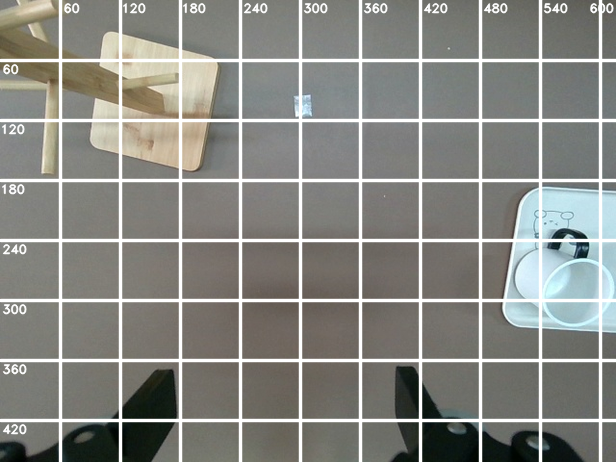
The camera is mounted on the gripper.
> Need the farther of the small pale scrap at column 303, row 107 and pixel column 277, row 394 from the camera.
pixel column 277, row 394
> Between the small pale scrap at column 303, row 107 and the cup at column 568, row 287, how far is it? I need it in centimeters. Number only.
48.5
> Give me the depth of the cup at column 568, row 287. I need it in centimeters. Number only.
56.9
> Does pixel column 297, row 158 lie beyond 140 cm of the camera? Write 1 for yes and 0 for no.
0
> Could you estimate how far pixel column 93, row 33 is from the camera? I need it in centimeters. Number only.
51.3
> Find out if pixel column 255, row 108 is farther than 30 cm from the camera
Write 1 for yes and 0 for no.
1
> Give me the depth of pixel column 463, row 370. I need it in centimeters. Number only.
60.3
